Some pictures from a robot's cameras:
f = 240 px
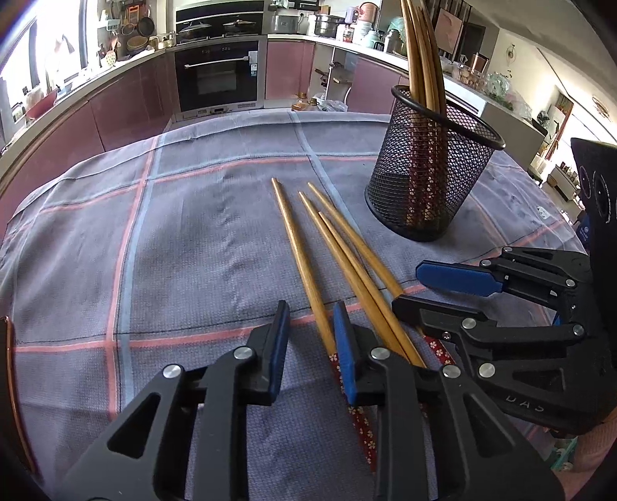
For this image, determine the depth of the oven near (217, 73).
Approximately 1548 millimeters.
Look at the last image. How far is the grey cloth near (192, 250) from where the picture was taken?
Approximately 141 millimeters.
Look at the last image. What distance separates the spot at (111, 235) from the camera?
Approximately 138 millimeters.
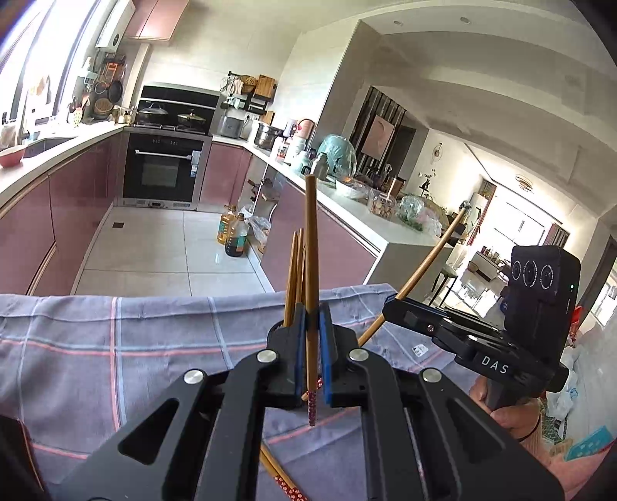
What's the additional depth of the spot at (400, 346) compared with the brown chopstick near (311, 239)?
Approximately 320 millimeters.
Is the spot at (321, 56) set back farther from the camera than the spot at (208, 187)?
No.
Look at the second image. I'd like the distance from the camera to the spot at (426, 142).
Approximately 3985 millimeters.
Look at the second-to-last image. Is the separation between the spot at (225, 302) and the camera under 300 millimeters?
Yes.
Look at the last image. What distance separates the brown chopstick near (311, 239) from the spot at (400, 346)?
Approximately 423 millimeters.
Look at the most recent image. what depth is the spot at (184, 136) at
Approximately 1748 millimeters.
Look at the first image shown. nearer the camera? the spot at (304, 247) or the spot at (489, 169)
The spot at (304, 247).
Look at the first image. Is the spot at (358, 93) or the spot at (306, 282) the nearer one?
The spot at (306, 282).
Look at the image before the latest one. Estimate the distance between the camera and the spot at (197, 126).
Approximately 226 millimeters.
